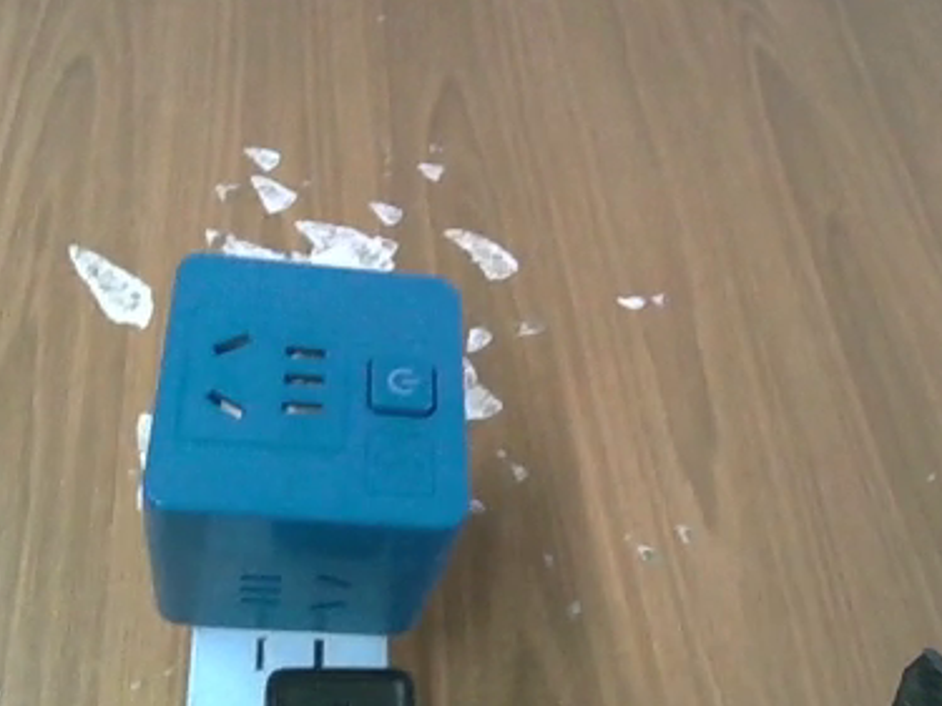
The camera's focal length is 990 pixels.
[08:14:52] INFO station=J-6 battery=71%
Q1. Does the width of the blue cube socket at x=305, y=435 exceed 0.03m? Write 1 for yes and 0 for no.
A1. 1

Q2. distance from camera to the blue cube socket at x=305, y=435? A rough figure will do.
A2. 0.18m

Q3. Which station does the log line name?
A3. Station J-6

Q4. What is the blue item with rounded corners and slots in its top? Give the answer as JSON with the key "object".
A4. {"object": "power socket cube"}

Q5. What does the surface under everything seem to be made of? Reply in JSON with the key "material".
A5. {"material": "wood or wood-look laminate"}

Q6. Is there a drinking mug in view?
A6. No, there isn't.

